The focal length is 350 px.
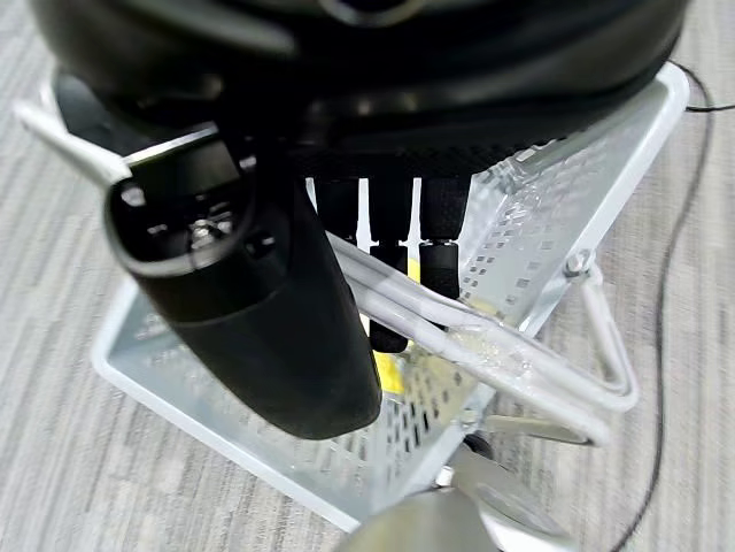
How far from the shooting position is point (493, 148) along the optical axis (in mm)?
61

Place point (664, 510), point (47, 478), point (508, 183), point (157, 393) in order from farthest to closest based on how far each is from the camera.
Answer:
1. point (47, 478)
2. point (664, 510)
3. point (508, 183)
4. point (157, 393)

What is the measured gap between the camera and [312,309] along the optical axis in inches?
2.53

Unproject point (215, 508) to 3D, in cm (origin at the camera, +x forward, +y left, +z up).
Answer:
(60.1, 26.1, -38.3)

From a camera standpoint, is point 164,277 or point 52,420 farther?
point 52,420

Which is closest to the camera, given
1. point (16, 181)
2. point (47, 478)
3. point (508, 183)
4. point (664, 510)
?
point (508, 183)

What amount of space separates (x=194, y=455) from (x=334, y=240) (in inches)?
27.11

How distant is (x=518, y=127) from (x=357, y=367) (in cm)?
5.9

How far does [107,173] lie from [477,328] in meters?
0.115

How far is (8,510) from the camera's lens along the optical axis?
66.0cm

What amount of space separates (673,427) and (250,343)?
27.50 inches

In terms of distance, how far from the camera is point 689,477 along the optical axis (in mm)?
502

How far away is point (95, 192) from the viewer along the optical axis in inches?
33.74

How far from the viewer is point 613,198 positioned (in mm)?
226

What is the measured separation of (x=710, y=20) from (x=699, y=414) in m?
0.803

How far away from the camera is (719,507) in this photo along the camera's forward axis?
19.10 inches

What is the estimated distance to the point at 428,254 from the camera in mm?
127

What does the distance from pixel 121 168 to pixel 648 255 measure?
746 millimetres

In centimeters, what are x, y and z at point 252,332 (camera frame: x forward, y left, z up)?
(6.1, 2.0, -0.8)

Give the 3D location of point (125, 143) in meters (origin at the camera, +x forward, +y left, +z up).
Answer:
(0.054, 0.037, 0.022)

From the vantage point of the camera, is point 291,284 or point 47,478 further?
point 47,478

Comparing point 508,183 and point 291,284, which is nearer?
point 291,284

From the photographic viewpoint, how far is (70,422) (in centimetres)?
69.3
